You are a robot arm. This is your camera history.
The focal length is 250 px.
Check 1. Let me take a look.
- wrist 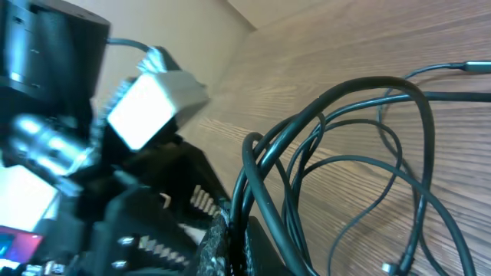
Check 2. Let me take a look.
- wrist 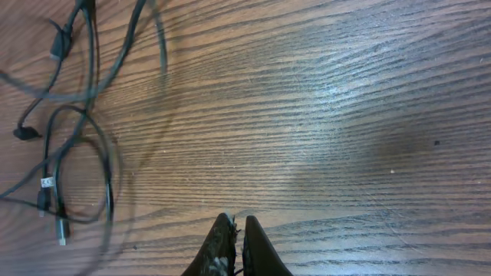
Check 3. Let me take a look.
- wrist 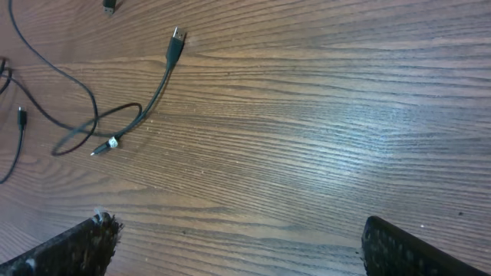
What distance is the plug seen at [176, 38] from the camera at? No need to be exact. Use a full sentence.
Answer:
The depth of the plug seen at [176, 38] is 12 inches.
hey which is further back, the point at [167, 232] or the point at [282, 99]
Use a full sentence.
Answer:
For the point at [167, 232] versus the point at [282, 99], the deeper object is the point at [167, 232].
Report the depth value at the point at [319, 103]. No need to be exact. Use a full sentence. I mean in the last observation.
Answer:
From the lens, the point at [319, 103] is about 9 inches away.
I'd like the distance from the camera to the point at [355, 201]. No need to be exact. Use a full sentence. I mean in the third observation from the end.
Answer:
In camera coordinates, the point at [355, 201] has a depth of 12 inches.
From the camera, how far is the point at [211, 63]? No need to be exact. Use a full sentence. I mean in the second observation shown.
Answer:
The distance between the lens and the point at [211, 63] is 7 inches.
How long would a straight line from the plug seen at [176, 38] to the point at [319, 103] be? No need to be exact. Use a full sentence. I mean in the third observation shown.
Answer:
The point at [319, 103] lies at a distance from the plug seen at [176, 38] of about 7 inches.
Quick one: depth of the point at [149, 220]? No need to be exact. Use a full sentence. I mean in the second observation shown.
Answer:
The point at [149, 220] is at a depth of 8 inches.
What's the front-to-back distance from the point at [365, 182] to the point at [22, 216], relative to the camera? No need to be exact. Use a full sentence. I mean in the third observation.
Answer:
Relative to the camera, the point at [22, 216] is deeper than the point at [365, 182] by 8 inches.
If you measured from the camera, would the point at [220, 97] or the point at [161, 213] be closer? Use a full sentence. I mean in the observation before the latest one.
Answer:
Looking at the point at [220, 97] and the point at [161, 213], the camera sits closer to the point at [220, 97].
